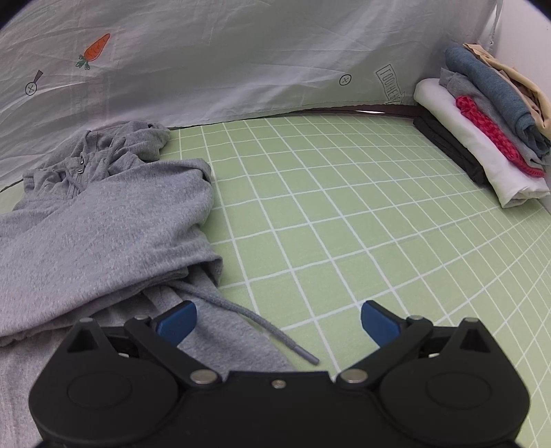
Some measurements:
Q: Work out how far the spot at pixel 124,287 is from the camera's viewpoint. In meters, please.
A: 0.145 meters.
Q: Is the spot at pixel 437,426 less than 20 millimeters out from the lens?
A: No.
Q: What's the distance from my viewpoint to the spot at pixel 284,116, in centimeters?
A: 44.1 centimeters.
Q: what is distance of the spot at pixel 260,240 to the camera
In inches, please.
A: 9.2 inches.
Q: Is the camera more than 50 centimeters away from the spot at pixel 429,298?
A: No.
